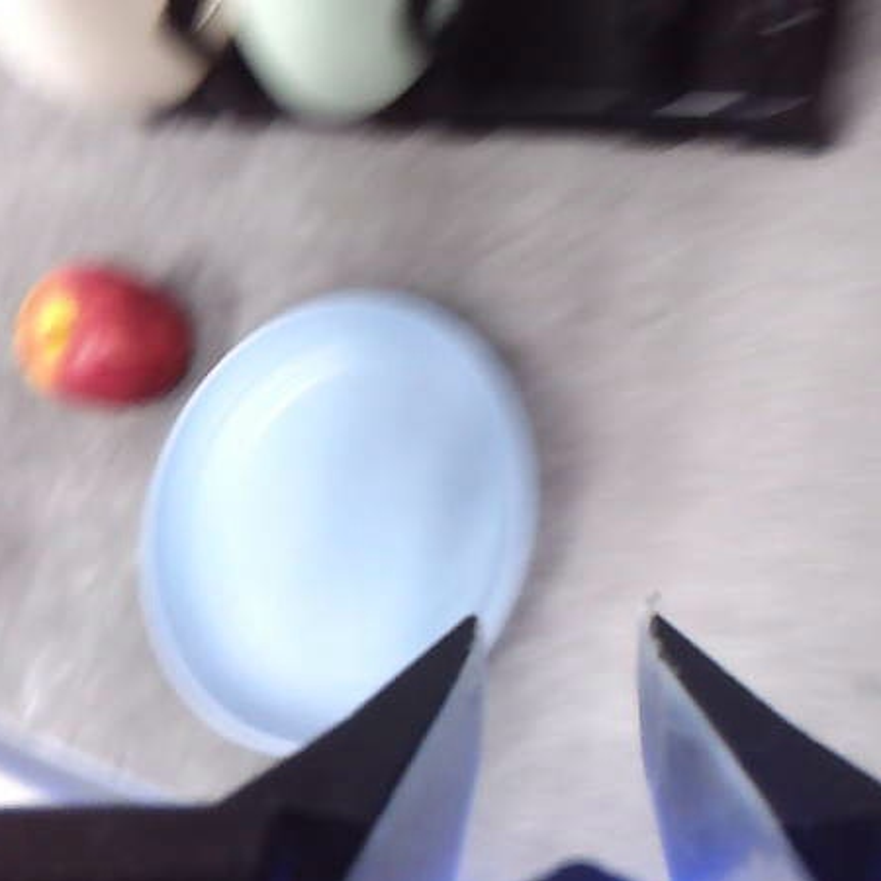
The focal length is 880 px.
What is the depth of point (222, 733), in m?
0.41
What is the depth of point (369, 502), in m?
0.40
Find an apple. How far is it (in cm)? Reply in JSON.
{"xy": [102, 333], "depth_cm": 41.3}
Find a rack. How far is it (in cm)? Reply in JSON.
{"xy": [572, 59], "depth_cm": 38.9}
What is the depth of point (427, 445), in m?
0.39
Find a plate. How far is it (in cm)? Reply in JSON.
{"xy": [337, 508], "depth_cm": 40.6}
